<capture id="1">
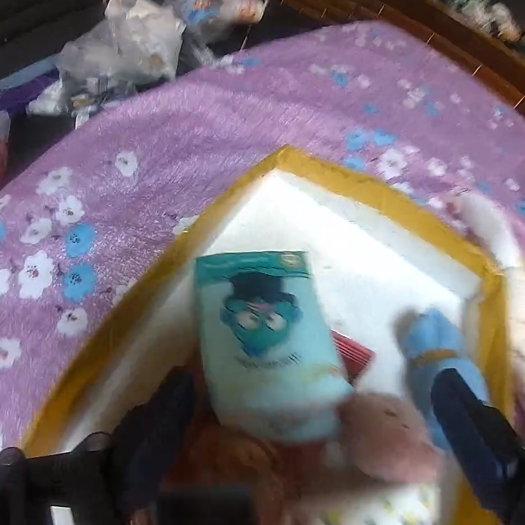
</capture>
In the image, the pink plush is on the right.
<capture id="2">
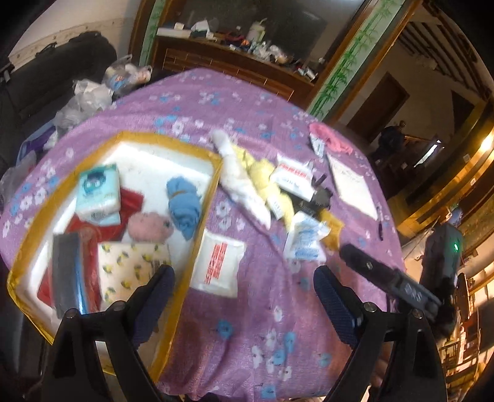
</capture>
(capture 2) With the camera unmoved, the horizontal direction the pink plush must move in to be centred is right.
